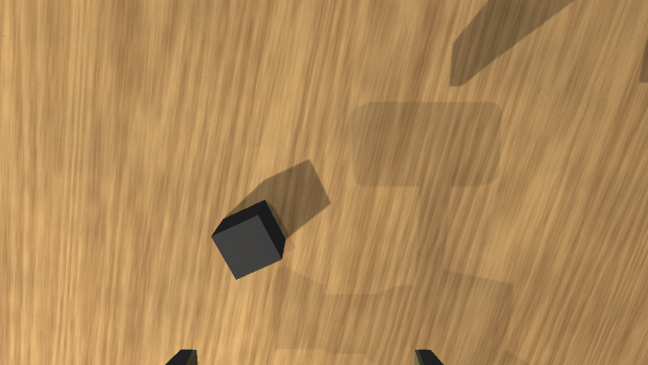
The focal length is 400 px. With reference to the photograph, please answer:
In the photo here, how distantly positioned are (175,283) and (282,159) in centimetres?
10.0

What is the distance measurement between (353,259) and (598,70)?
0.552 ft

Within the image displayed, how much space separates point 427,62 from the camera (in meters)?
0.213

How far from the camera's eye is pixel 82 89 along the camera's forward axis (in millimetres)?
213

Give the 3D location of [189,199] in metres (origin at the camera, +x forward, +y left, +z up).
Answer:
(0.229, 0.076, -0.009)

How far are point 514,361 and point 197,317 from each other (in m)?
0.203

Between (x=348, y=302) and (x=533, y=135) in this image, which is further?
(x=348, y=302)

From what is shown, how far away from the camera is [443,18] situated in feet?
0.680

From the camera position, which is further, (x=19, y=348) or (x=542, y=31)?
(x=19, y=348)

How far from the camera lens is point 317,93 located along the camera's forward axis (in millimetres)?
216

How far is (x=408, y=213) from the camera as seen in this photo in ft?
0.765

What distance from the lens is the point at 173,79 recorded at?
0.213 metres

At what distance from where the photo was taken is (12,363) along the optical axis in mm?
254

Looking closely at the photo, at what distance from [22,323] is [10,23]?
17.4 cm

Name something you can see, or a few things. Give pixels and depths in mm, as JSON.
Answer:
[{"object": "block", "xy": [249, 239], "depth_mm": 207}]

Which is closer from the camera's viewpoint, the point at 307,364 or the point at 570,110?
the point at 570,110

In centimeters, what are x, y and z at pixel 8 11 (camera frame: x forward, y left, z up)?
(20.3, 15.9, 8.6)

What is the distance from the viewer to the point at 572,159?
0.227 m
